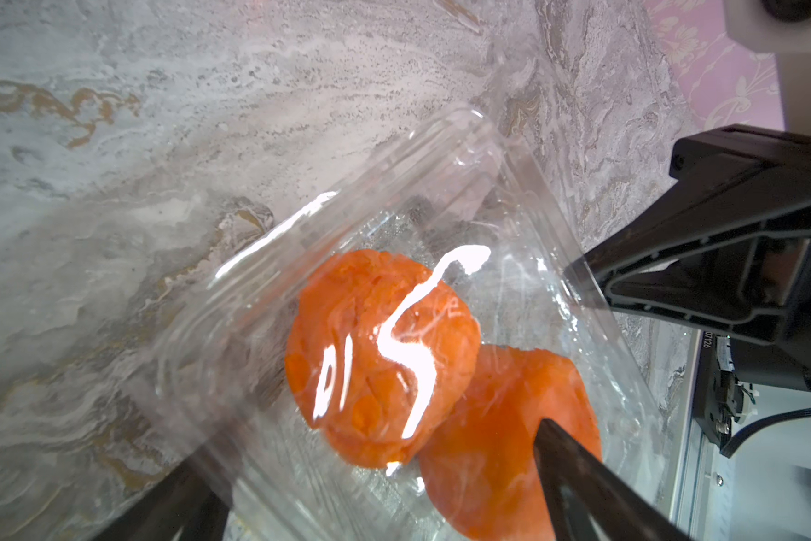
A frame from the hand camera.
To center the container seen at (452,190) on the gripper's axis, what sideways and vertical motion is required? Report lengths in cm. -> 3.9 right, 3.8 up
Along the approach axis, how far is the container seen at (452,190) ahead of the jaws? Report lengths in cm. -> 12.5
